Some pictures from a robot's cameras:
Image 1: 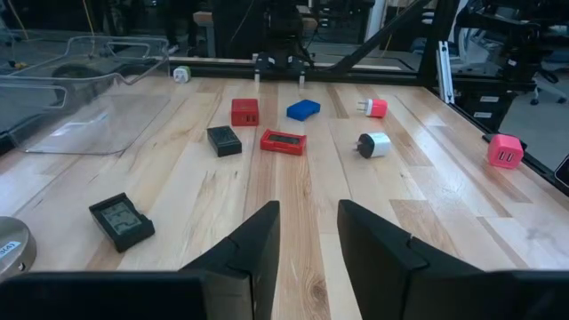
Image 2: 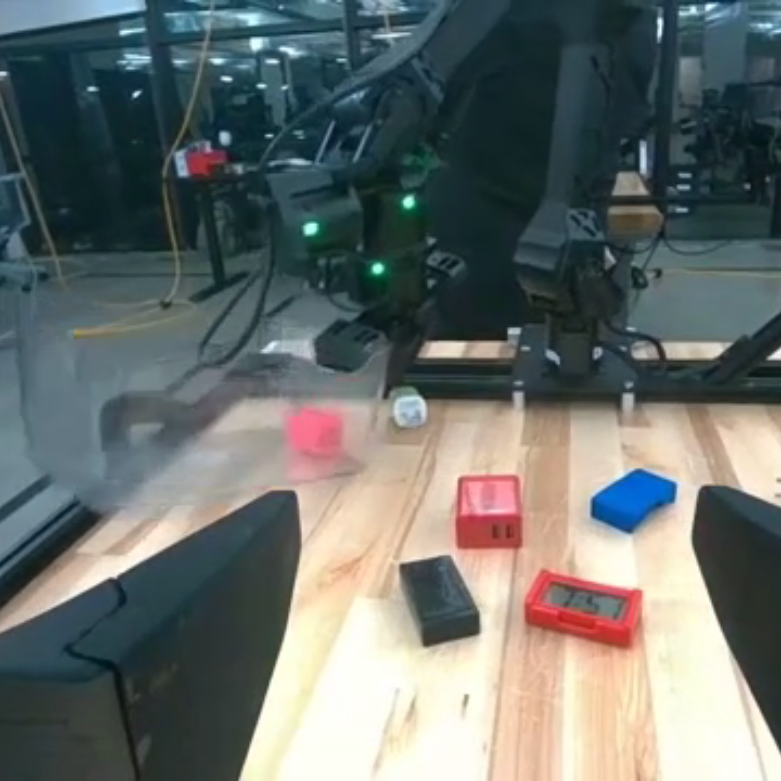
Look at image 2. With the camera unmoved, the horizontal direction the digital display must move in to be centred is left.
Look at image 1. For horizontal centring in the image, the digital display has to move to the right.
